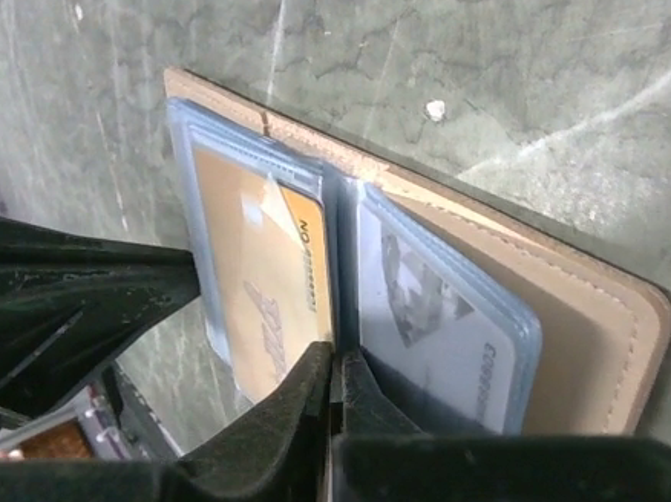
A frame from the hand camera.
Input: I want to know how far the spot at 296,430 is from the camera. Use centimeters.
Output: Estimated at 8.7 centimeters.
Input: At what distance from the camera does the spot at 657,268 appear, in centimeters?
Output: The spot at 657,268 sits about 8.0 centimeters away.
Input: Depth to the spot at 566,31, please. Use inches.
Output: Looks like 3.2 inches.
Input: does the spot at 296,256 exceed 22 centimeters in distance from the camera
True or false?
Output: false
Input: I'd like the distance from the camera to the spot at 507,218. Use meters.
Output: Somewhere near 0.099 meters.
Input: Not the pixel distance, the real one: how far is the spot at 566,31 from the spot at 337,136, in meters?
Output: Around 0.059 meters, point to point.
